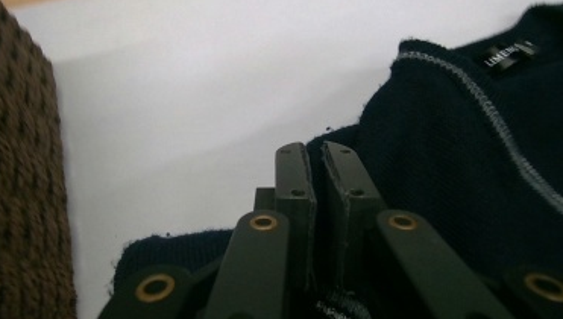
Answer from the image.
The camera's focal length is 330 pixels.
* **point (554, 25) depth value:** 9 in.
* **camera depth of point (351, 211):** 3 in.
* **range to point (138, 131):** 8 in.
